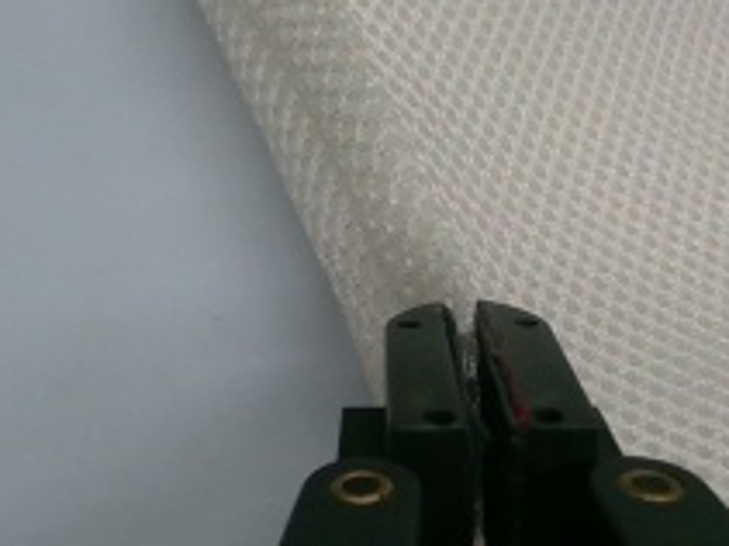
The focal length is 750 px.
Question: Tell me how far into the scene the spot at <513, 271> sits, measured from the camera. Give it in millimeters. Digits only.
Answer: 140

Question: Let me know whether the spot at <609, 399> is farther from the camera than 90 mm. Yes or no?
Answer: yes

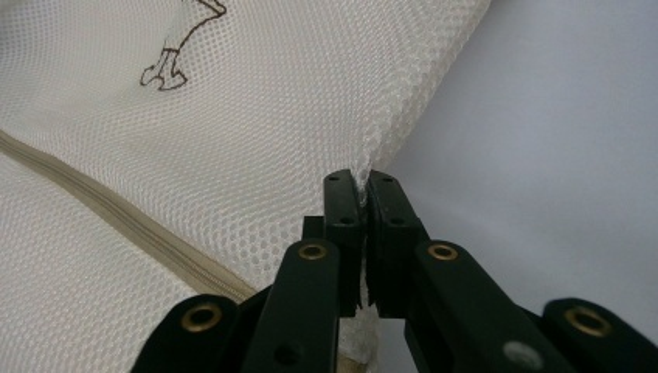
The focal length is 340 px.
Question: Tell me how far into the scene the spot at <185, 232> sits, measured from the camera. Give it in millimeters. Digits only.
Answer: 148

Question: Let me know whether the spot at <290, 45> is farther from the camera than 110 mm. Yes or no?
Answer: yes

